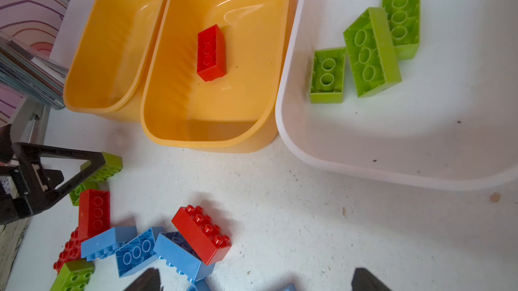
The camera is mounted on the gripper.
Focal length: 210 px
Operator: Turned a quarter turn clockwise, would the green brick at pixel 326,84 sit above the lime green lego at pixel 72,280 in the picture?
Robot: no
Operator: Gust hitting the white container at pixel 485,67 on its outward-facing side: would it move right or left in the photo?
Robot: left
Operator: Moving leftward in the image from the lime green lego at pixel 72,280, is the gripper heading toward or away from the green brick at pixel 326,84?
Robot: away from
